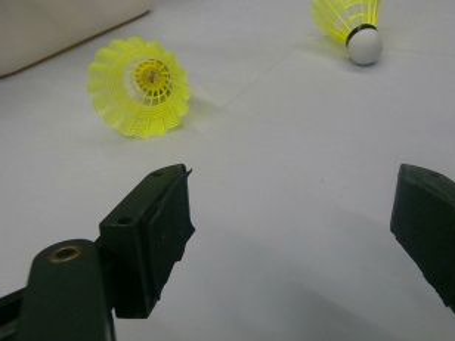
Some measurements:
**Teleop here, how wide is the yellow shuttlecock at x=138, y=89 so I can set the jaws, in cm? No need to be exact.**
6

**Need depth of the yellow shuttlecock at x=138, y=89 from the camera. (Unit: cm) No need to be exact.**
24

